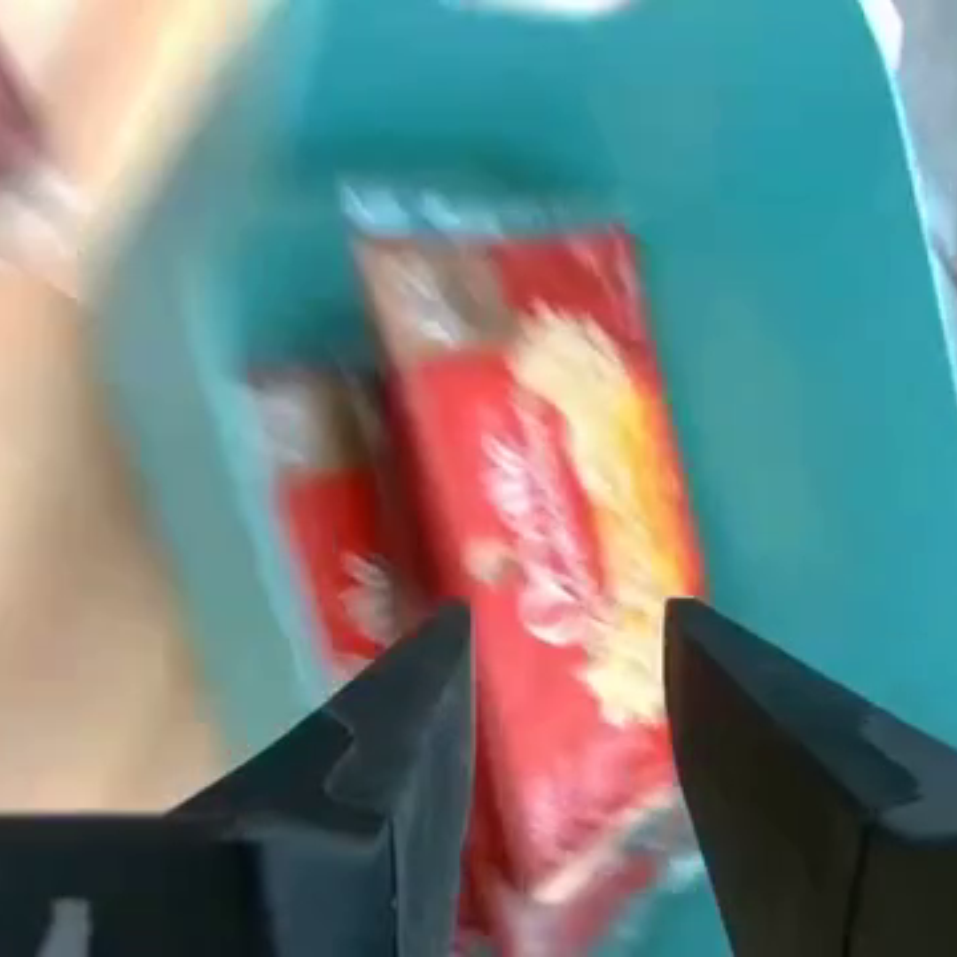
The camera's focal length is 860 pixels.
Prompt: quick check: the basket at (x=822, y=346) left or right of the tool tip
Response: Right

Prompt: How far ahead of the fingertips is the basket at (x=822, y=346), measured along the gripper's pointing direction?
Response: Approx. 13.1 centimetres

